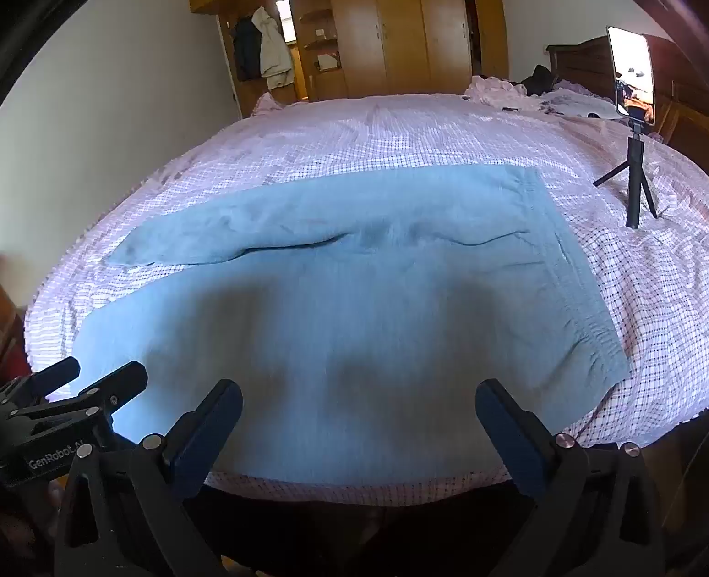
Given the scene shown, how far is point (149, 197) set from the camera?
0.557 m

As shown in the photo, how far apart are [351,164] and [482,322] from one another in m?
0.321

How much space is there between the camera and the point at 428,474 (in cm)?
13.4

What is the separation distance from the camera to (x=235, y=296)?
0.236 m

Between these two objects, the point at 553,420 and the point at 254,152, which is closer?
the point at 553,420

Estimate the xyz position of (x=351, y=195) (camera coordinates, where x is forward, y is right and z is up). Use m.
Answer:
(0.327, -0.004, 0.113)

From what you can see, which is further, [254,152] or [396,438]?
[254,152]

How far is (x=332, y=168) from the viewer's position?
40.7cm

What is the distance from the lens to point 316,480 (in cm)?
14.3

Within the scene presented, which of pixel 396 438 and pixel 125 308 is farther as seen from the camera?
pixel 125 308

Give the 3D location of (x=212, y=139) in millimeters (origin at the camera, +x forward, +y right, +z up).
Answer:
(1062, -666, 706)

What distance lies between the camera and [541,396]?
5.60 inches

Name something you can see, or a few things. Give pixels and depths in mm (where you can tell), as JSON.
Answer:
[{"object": "small black tripod", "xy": [634, 176]}, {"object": "waistband", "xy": [579, 277], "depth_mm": 187}]

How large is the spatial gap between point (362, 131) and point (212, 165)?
366mm

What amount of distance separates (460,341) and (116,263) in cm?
48.6

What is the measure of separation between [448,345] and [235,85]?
399.4 centimetres

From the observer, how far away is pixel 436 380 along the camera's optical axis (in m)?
0.169

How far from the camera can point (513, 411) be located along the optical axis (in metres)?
0.075
